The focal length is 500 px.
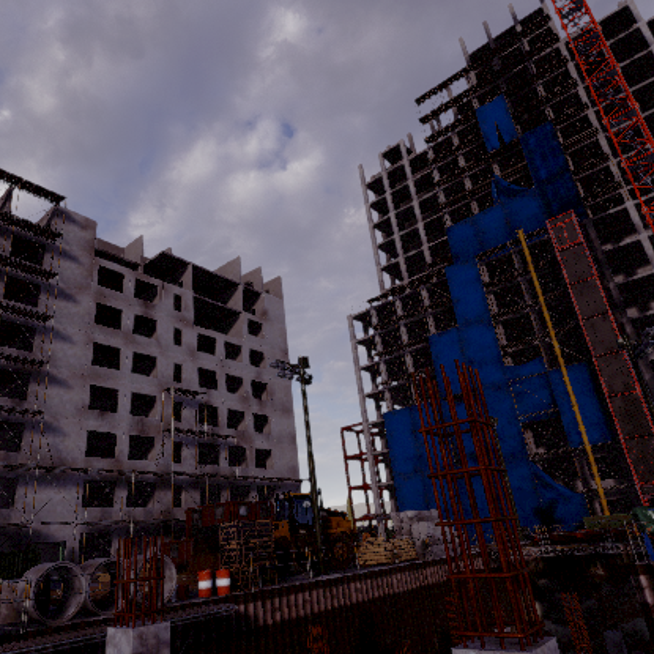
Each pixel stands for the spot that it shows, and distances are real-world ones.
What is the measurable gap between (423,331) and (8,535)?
54.1 m

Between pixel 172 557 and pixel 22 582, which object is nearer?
pixel 22 582

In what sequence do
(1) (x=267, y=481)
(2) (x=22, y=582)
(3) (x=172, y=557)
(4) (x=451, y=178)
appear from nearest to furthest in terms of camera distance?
1. (2) (x=22, y=582)
2. (3) (x=172, y=557)
3. (1) (x=267, y=481)
4. (4) (x=451, y=178)

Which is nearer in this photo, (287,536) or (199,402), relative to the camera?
(287,536)

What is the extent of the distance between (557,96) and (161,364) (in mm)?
60173

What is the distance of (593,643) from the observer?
3383 centimetres

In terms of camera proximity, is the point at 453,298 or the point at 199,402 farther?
the point at 453,298

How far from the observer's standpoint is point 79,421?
40.3 metres

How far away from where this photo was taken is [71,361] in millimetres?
41366

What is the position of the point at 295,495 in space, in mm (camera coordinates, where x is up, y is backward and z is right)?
(-9755, -29037, -1918)

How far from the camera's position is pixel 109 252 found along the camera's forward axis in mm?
53258

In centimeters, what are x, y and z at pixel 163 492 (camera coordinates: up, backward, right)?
(-1509, -4461, -1501)

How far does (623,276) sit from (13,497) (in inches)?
2491

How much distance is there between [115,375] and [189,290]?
48.6 feet

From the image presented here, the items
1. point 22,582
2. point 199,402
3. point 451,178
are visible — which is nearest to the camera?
point 22,582

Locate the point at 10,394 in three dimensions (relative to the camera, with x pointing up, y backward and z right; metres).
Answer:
(-5.84, -40.83, -27.20)

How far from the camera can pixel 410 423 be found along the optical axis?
6306 cm

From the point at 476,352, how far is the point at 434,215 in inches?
1124

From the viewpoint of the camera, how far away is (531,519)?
5266cm

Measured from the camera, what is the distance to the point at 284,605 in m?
20.9

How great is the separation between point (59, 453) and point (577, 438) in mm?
47729

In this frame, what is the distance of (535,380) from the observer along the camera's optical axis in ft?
184

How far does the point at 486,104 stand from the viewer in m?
72.5
